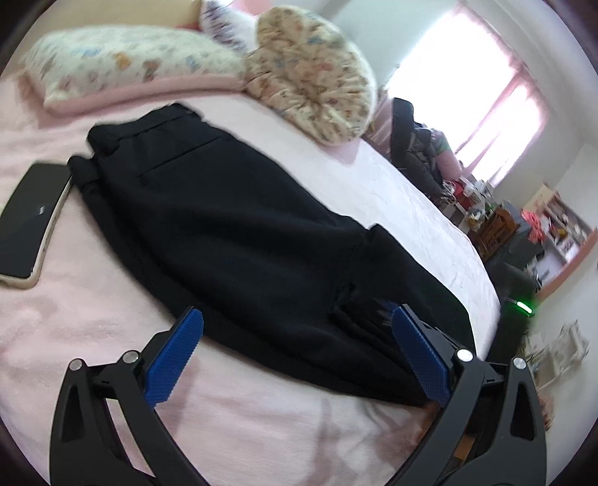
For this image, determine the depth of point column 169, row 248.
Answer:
14.2 cm
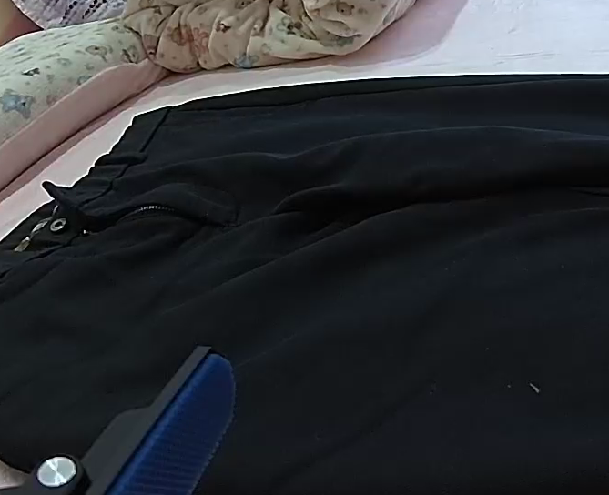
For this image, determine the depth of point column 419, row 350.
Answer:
21.6 cm
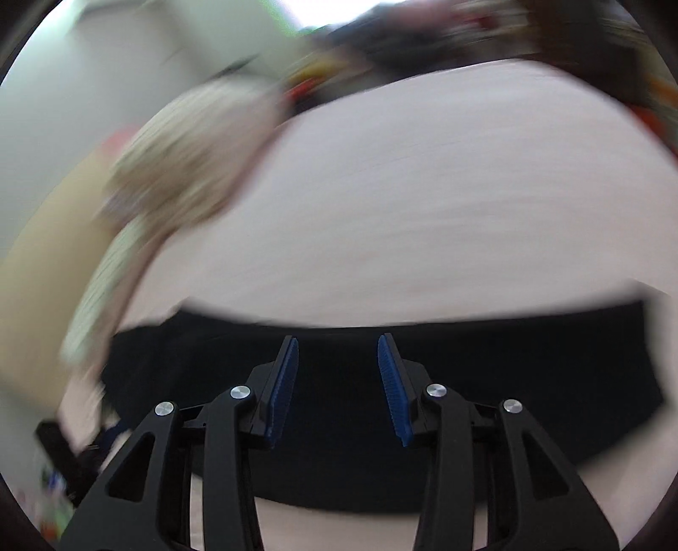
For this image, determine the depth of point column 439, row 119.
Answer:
46.9 cm
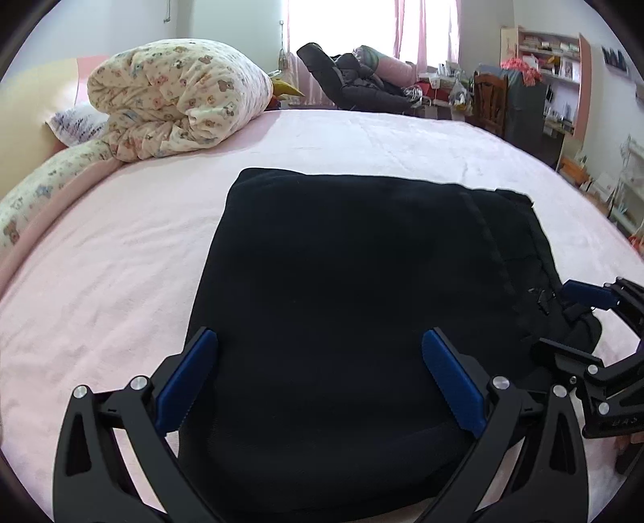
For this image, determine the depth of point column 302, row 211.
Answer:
16.1 cm
